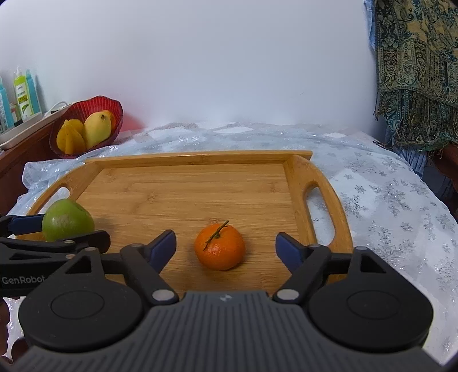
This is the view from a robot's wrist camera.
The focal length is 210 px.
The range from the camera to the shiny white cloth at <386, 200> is 9 inches.
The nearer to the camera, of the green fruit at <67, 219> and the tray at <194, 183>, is the green fruit.
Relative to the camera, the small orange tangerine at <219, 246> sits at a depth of 6 inches.
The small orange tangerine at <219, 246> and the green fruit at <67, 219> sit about 6 inches from each other.
